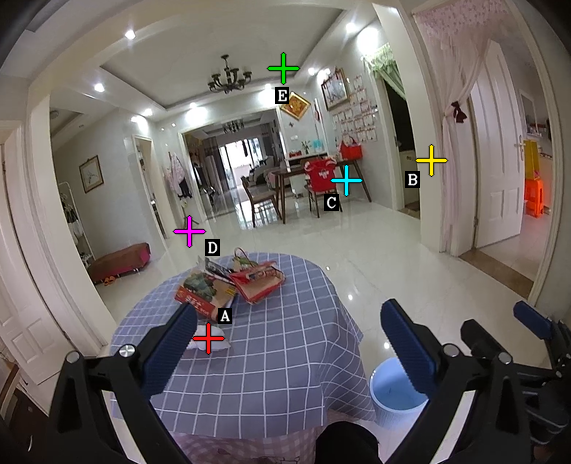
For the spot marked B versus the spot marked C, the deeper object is the spot marked C.
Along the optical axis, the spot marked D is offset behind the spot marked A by 13 feet.
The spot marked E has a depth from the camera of 11 feet.
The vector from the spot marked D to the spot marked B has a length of 13 feet.
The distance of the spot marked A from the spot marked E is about 15 feet.
